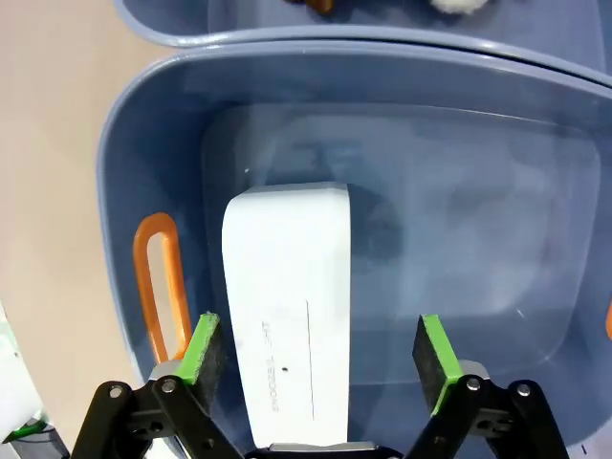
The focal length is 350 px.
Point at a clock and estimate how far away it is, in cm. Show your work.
Position in the image: (288, 306)
Edge pixels: (230, 315), (349, 315)
Span in the image = 349 - 230 = 119 px
Actual span ~ 4.6 cm
Depth = focal length * actual span / span in the image = 350 * 4.6 / 119 = 13.5 cm
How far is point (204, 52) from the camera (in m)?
0.092
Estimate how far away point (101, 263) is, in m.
0.220
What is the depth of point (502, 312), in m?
0.203
